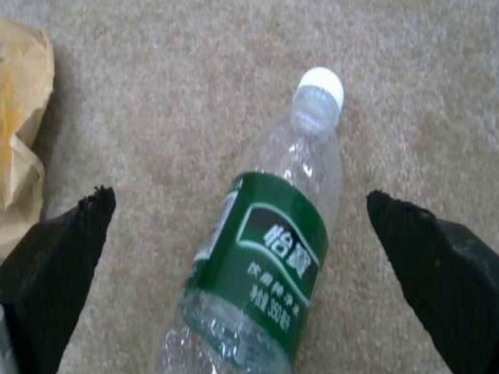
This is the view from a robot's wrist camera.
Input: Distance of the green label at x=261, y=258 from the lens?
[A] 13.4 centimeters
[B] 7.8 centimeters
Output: A
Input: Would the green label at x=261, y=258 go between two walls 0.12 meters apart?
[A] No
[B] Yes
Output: B
